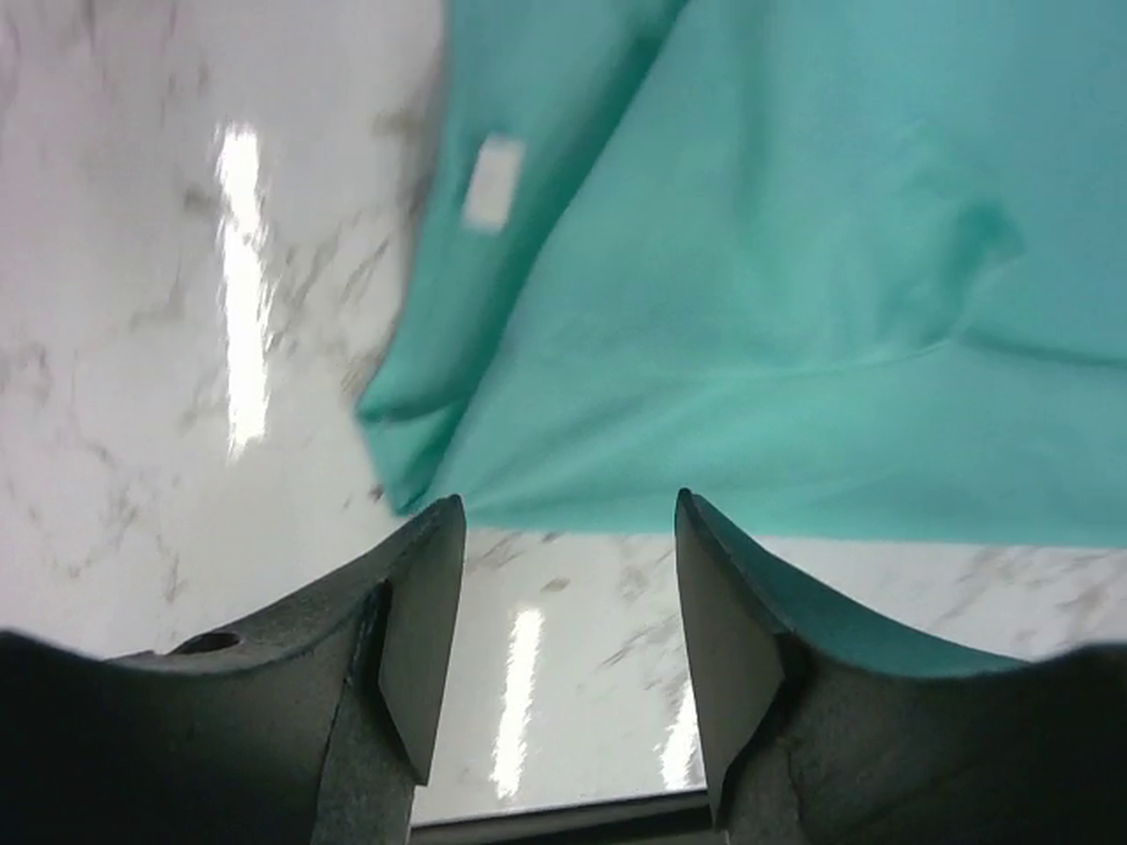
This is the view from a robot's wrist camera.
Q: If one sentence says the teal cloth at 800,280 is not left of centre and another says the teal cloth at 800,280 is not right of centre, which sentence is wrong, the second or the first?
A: the second
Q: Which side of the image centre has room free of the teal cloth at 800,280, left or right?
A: left
